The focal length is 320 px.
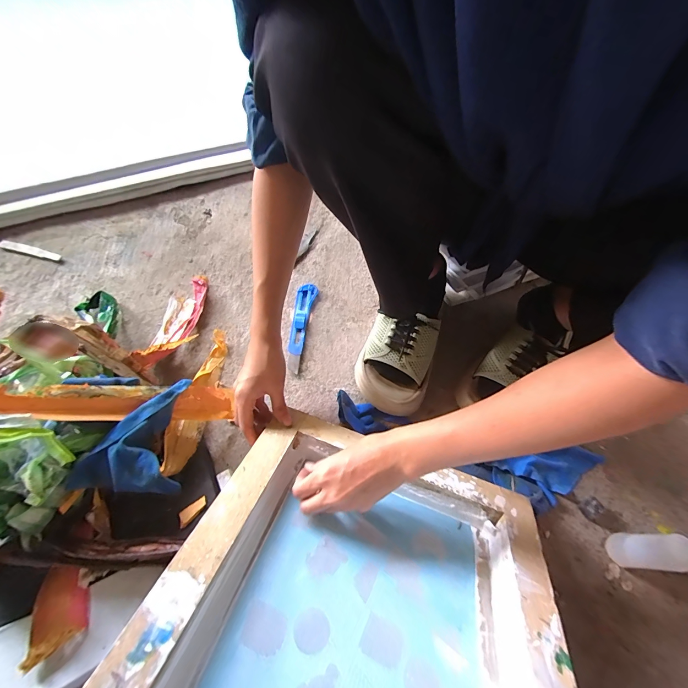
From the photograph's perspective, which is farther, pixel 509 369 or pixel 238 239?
pixel 238 239

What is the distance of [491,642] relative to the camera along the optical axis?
11.20 inches

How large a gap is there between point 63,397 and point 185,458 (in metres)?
0.141

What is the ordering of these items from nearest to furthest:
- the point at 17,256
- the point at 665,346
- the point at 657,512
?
the point at 665,346, the point at 657,512, the point at 17,256

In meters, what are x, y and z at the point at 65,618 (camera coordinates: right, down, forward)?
(-0.272, 0.267, 0.315)

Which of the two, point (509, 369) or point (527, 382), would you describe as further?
point (509, 369)

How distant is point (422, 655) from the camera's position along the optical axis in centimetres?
26.7

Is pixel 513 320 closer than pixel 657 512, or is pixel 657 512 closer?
pixel 657 512

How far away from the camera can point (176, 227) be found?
62.5 cm

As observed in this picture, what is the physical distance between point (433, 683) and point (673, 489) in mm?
402

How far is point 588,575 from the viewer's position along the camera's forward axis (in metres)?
0.374

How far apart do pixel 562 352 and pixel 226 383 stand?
1.537 feet

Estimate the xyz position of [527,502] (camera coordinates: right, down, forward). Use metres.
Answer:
(0.212, 0.184, 0.374)

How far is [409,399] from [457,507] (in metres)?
0.133

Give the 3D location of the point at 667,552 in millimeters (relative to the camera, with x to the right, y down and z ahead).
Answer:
(325, 209, 325)

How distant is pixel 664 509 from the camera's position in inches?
16.03

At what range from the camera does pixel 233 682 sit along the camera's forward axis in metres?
0.231

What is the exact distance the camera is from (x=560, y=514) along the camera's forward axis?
0.400 meters

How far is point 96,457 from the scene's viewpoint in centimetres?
34.3

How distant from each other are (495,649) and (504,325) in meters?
0.444

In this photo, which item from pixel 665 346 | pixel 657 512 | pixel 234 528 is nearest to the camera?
pixel 665 346

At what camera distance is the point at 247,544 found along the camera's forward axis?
0.307m

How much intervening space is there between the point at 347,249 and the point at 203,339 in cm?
30.6
